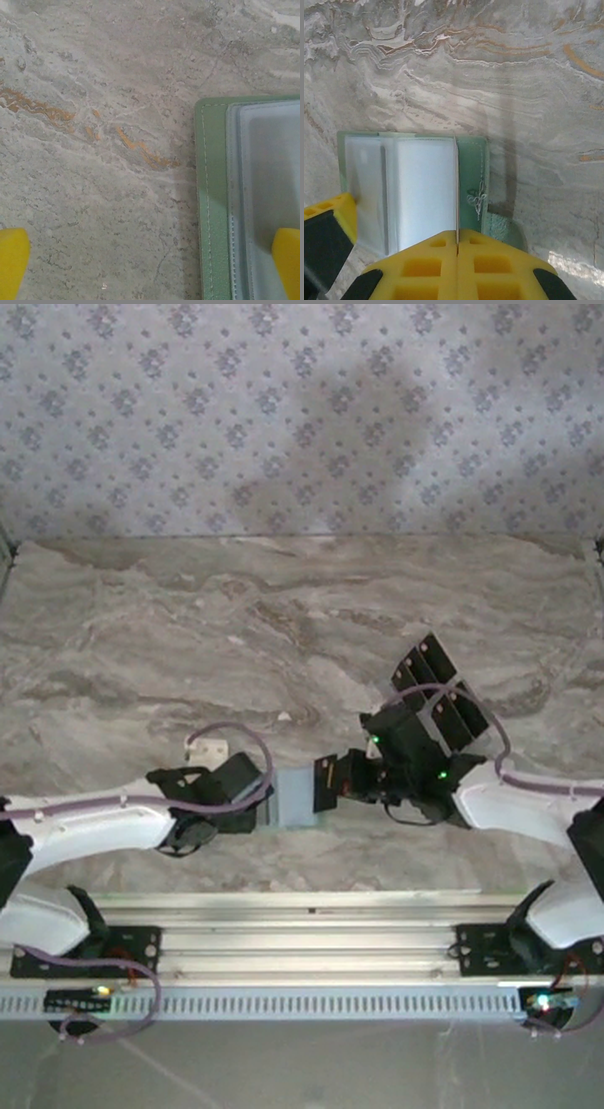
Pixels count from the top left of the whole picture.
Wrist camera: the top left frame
Along the tool axis, the rusty orange vein at (x=19, y=101) sits beyond the tool tip by 5.0 centimeters.
I need to move sideways to line up with the rusty orange vein at (x=19, y=101), and the move is 6.5 centimeters left.
Pointing the TCP at the rusty orange vein at (x=19, y=101) means moving it in the image up.
